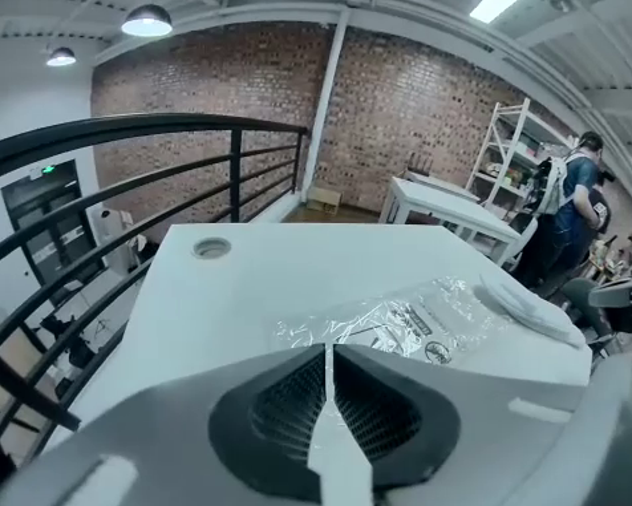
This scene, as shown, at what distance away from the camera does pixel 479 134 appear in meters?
1.909

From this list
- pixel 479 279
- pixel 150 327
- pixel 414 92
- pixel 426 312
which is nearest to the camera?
pixel 150 327

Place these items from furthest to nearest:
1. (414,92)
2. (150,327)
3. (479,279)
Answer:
(414,92) → (479,279) → (150,327)

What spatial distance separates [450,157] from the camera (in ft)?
7.066

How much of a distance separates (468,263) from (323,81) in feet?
8.568

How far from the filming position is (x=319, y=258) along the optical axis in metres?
0.386

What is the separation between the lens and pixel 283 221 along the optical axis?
7.076ft

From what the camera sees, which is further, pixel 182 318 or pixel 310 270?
pixel 310 270

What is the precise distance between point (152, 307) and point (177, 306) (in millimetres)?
36

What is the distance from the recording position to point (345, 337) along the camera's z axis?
247 mm

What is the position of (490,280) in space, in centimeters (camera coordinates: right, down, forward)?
(44.1, 7.3, 40.7)

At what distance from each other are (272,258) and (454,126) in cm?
288.6

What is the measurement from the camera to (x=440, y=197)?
3.834ft

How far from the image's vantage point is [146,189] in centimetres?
310.9

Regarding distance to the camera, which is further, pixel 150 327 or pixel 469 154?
pixel 469 154

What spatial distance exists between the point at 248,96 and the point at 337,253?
9.469ft

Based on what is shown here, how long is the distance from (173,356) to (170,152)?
3.831 metres

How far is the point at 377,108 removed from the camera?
205.5cm

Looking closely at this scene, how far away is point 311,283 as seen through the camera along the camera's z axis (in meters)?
0.325

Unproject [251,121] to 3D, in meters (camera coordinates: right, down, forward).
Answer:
(-0.434, -0.864, 1.167)

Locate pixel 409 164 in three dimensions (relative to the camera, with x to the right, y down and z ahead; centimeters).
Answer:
(119.9, -115.5, 231.7)

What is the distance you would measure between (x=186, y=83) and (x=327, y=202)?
2.794 m

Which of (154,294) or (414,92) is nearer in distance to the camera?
(154,294)
